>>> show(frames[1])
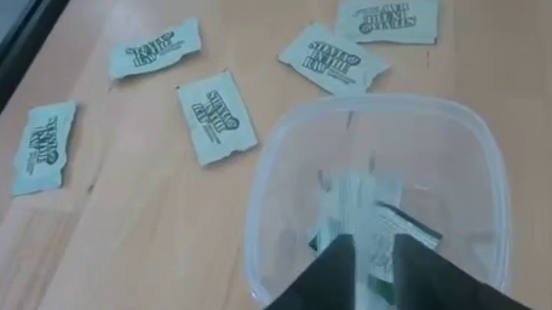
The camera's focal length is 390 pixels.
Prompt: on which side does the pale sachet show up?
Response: left

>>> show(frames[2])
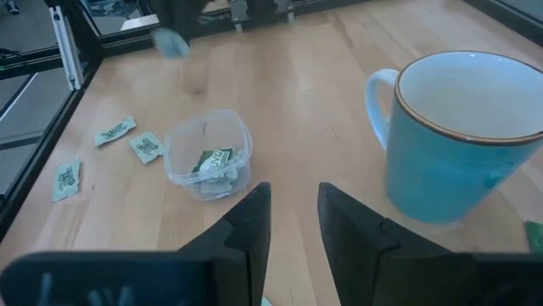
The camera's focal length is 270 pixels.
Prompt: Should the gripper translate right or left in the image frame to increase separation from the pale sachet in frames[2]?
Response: right

